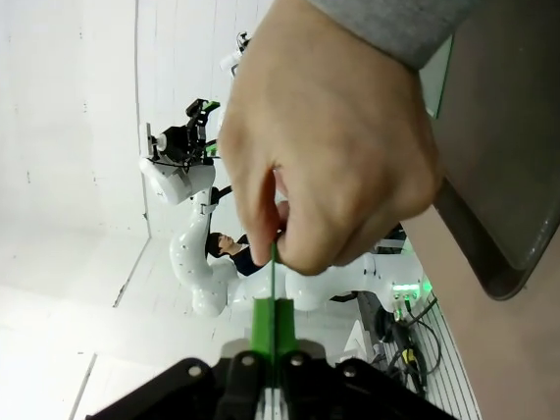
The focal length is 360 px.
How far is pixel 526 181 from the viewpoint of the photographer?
0.694 feet

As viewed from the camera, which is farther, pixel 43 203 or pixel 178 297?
pixel 43 203

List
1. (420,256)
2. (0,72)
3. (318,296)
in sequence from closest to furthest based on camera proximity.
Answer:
(420,256)
(318,296)
(0,72)

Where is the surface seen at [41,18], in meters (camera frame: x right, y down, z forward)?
(-2.227, -1.848, 2.416)

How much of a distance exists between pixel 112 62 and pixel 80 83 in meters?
0.401

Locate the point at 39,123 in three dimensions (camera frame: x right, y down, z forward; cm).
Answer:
(-246.8, -92.2, 295.8)

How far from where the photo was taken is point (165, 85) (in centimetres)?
285.2

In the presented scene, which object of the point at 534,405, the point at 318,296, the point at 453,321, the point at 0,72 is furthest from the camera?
the point at 0,72

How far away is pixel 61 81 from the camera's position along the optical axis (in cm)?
276.4

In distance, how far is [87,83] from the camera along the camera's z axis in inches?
110.25

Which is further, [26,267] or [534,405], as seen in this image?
[26,267]

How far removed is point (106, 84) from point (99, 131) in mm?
484

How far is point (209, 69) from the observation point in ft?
9.171

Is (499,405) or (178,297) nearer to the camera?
(499,405)

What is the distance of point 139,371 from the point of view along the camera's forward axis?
242.8 cm

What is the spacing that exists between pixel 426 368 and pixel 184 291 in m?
2.737

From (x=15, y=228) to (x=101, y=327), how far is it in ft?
6.666

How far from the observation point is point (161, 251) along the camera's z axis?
358.5 centimetres

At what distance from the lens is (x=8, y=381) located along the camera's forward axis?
6.497ft

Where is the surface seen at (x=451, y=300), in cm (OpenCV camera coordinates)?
(30.6, 15.8, 55.9)

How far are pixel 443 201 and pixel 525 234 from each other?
0.344ft

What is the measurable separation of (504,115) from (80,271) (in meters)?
3.712

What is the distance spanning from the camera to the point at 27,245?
326.6 cm
